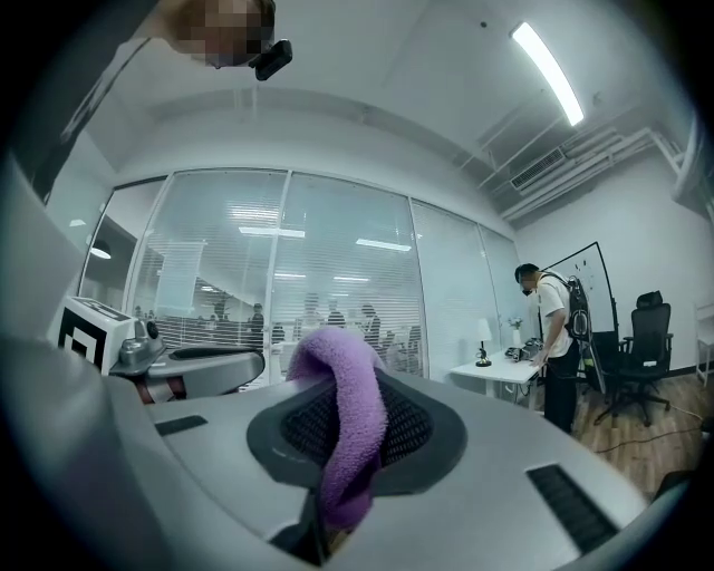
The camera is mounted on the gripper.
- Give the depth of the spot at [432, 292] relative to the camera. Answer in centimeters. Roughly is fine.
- It's 138cm away.
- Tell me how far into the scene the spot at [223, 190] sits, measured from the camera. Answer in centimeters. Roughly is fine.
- The spot at [223, 190] sits about 99cm away.
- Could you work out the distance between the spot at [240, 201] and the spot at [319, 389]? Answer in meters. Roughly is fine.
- They're about 1.46m apart.
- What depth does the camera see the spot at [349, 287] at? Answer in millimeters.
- Looks like 1155mm.
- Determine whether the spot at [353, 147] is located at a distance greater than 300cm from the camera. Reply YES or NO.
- NO
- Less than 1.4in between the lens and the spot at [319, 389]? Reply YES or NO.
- NO
